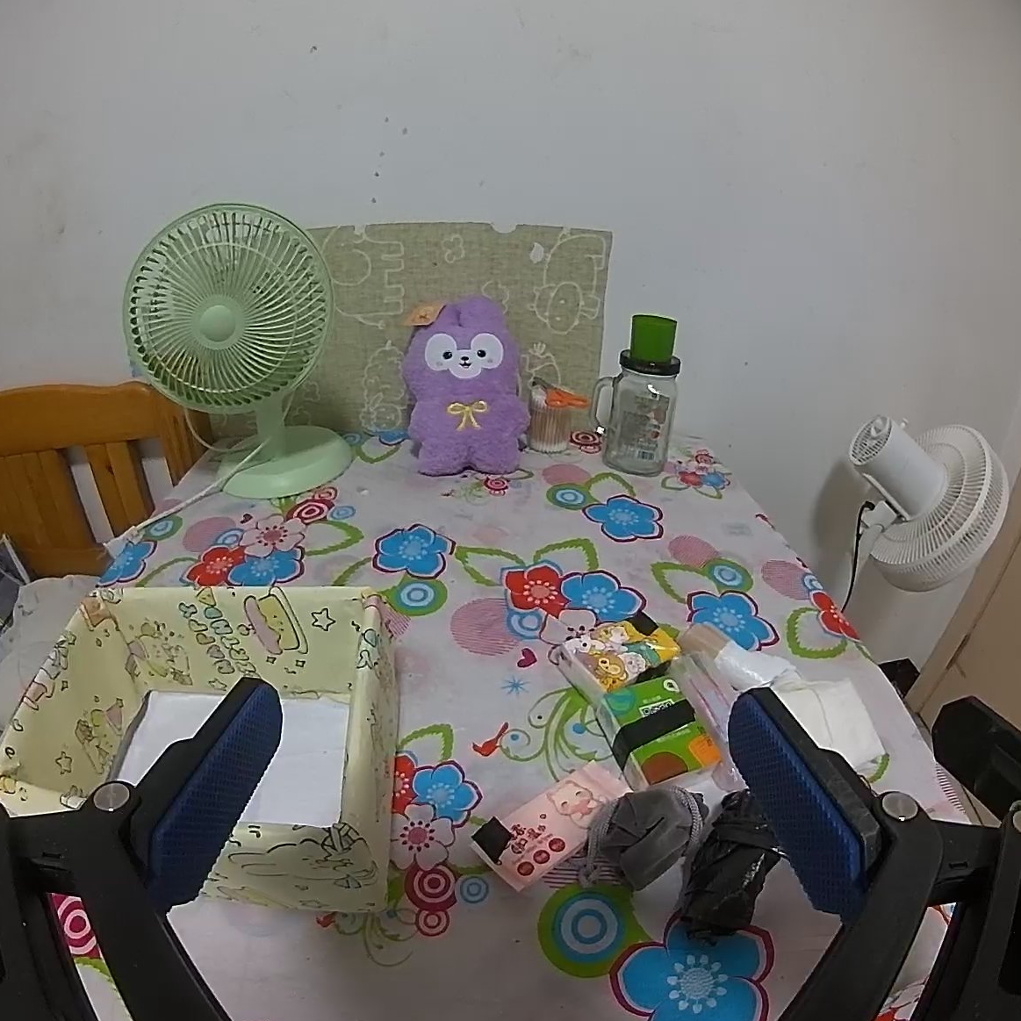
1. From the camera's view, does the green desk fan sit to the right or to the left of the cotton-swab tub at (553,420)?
left
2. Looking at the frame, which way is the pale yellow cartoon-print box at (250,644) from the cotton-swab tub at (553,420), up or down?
down
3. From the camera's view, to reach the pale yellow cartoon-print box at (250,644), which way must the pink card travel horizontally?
left
